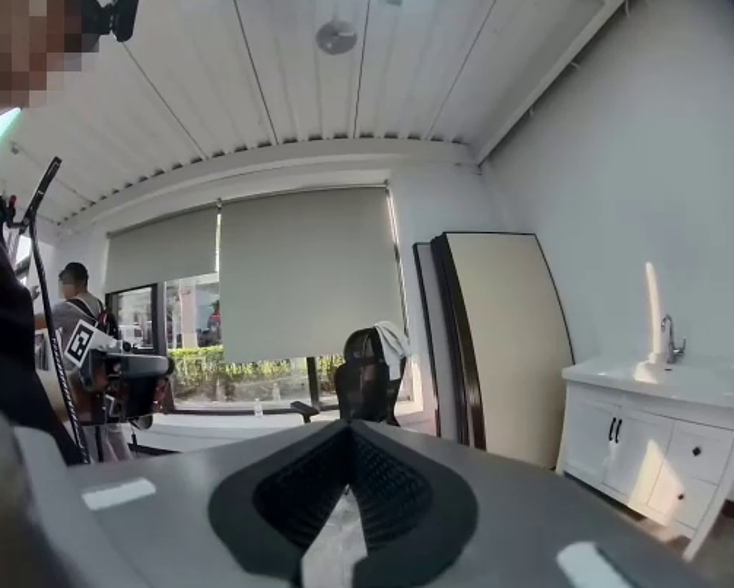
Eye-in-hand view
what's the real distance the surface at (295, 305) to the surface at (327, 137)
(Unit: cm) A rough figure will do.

167 cm

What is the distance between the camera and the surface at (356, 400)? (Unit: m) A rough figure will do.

1.02 m

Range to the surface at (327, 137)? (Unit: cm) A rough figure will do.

193 cm

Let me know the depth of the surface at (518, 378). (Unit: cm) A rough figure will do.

128 cm

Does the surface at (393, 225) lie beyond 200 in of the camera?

No

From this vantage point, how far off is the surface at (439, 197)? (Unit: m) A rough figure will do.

2.10 m

